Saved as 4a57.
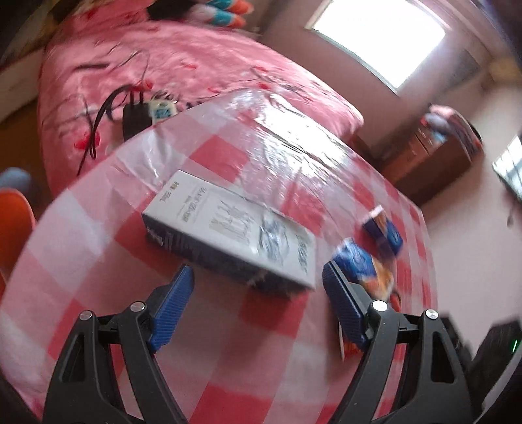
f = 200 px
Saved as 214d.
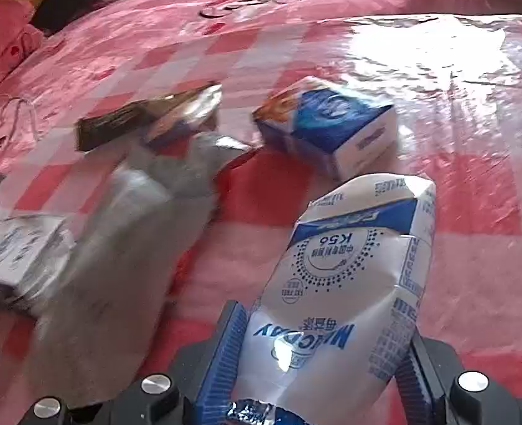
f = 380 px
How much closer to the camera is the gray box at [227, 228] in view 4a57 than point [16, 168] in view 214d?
8.7 inches.
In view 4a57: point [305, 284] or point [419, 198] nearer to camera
Point [305, 284].
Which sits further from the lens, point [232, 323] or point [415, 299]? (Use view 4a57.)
Point [415, 299].
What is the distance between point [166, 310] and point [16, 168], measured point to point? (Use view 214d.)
11.7 inches.
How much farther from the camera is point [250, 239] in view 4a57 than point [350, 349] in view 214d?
1.9 inches.
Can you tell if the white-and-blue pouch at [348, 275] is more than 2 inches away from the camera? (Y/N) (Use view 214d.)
Y.
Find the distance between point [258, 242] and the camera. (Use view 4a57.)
5.4 inches.
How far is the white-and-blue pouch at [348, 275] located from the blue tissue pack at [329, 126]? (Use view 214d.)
4.6 inches.
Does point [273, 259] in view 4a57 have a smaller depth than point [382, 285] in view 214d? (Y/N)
N.
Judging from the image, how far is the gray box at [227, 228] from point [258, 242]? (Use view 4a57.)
0.9 inches.
